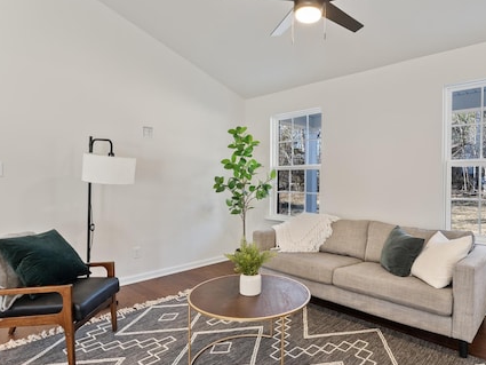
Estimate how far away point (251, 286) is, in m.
2.215
